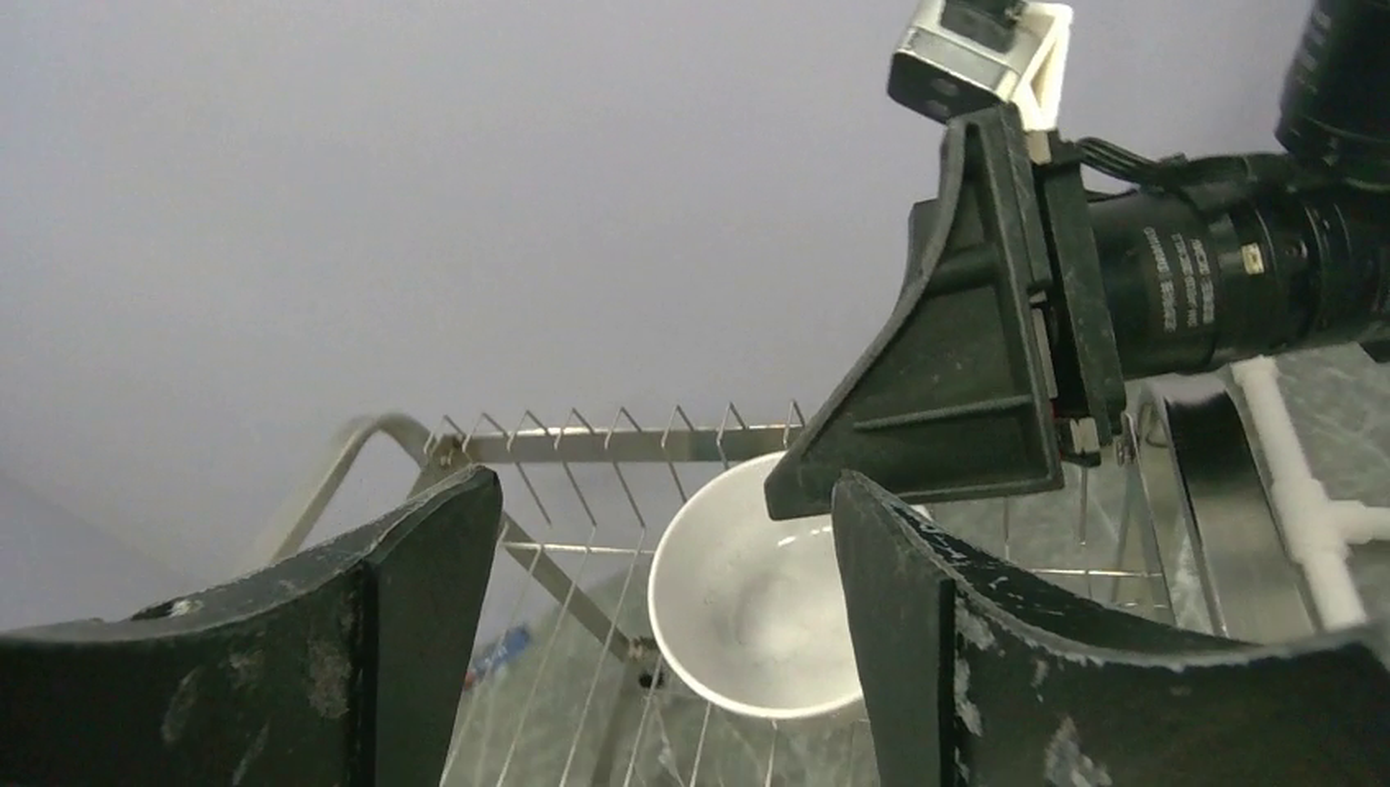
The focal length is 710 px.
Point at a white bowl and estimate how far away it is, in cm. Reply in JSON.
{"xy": [744, 597], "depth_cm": 29.0}
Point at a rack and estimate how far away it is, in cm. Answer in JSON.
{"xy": [581, 717], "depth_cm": 66.9}
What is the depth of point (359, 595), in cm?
8.7
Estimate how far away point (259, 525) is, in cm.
61.0
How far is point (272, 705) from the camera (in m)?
0.069
